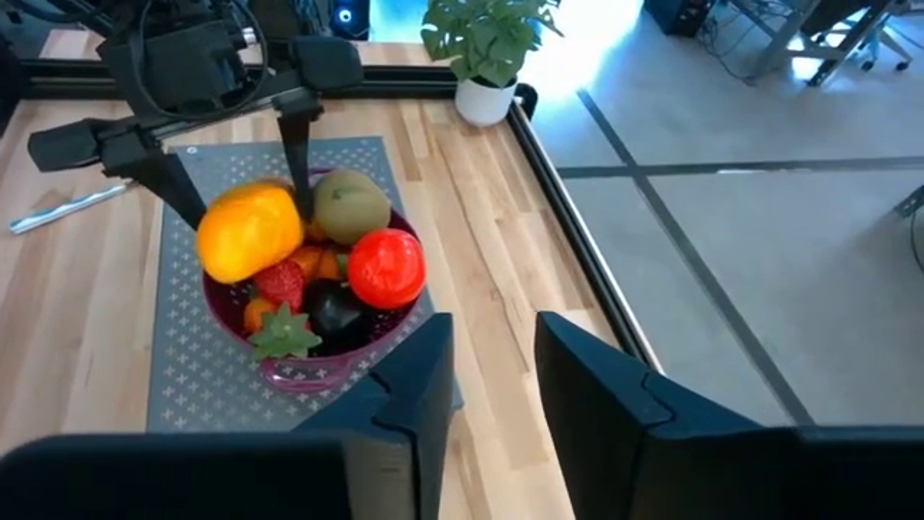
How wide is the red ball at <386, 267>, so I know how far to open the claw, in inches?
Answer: Probably around 2.0 inches.
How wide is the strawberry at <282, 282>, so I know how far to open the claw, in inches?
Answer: Probably around 1.3 inches.
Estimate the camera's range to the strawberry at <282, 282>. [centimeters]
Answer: I'd say 30.6 centimeters.
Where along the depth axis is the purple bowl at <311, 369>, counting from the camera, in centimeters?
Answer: Roughly 29.2 centimeters from the viewpoint.
